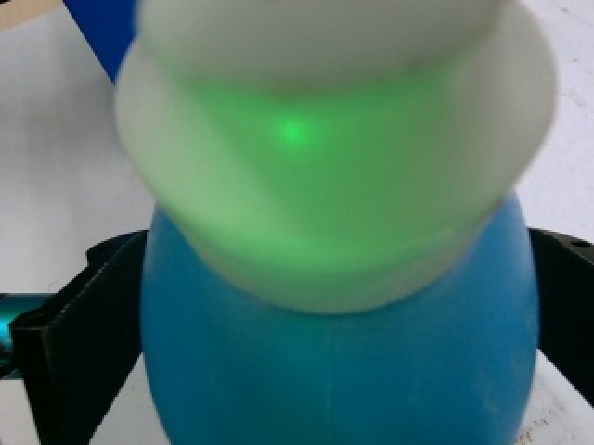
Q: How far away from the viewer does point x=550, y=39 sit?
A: It's roughly 295 millimeters from the lens.
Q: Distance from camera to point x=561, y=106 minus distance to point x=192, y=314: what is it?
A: Around 193 millimeters deeper.
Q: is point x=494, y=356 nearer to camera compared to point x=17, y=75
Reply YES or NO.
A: YES.
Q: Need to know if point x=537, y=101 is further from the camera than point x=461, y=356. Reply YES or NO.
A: YES.
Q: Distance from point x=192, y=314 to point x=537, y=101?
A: Roughly 273 millimeters.
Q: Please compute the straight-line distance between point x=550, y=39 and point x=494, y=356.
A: 315 millimeters or so.
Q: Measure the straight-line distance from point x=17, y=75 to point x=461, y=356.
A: About 393 millimeters, straight-line.
